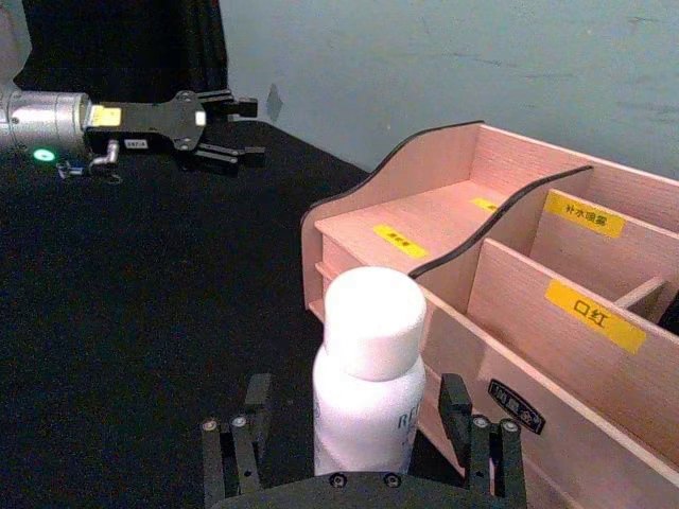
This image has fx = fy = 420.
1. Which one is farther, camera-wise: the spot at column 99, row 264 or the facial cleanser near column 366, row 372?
the spot at column 99, row 264
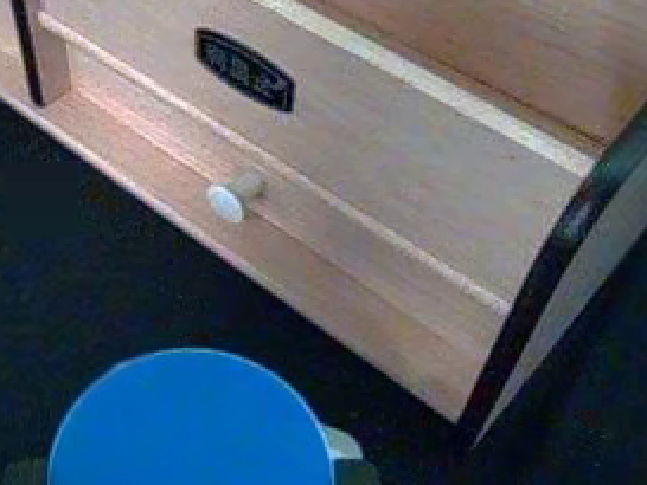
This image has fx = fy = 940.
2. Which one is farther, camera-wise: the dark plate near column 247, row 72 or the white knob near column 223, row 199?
the white knob
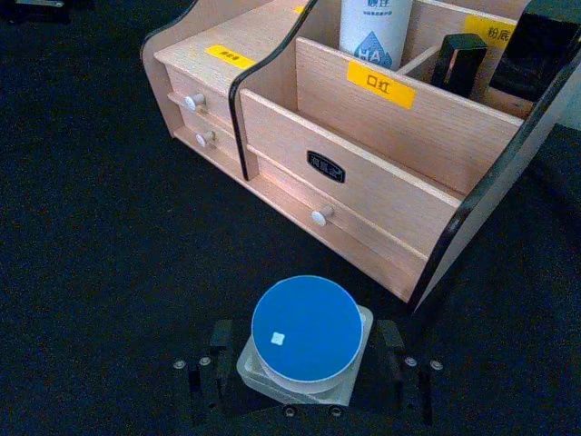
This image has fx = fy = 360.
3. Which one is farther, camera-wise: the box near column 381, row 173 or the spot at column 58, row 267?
the spot at column 58, row 267
